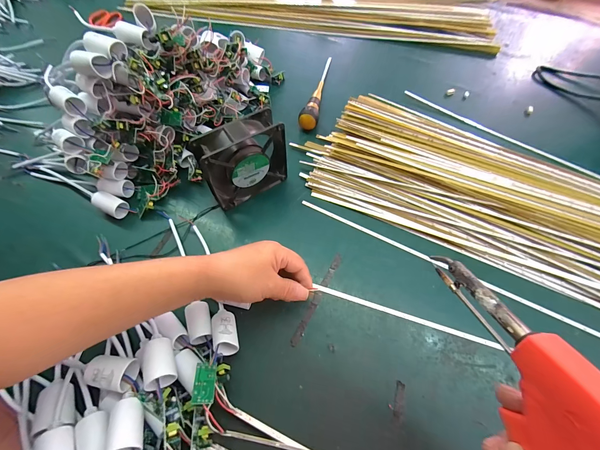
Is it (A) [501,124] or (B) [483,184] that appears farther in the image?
(A) [501,124]

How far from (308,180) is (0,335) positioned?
1.230 feet

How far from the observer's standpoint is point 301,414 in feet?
0.963

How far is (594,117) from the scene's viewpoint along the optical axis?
21.36 inches

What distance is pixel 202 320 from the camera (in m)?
0.321

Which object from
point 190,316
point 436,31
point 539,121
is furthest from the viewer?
point 436,31

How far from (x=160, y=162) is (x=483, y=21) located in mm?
857

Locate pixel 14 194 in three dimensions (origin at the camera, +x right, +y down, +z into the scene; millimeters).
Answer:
(-474, -51, 445)

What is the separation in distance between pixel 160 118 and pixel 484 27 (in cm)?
81.3

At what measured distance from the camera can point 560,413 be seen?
0.157m

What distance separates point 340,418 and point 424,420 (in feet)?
0.308

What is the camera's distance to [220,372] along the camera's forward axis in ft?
0.967

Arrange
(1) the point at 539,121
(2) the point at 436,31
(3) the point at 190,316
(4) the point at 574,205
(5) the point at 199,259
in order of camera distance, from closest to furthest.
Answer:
(5) the point at 199,259 < (3) the point at 190,316 < (4) the point at 574,205 < (1) the point at 539,121 < (2) the point at 436,31

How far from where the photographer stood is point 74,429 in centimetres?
25.0

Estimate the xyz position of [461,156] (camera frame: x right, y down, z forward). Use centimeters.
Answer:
(25.5, -10.8, 42.4)

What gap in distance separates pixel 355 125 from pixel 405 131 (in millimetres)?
83

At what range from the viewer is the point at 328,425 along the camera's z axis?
29.0cm

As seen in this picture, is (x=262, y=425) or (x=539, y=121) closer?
(x=262, y=425)

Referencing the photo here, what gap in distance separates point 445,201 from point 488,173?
0.252ft

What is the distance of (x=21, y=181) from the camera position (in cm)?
45.3

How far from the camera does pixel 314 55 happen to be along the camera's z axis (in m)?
0.665

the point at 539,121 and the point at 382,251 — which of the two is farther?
the point at 539,121

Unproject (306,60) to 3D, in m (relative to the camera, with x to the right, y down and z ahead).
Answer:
(0.016, -0.401, 0.655)
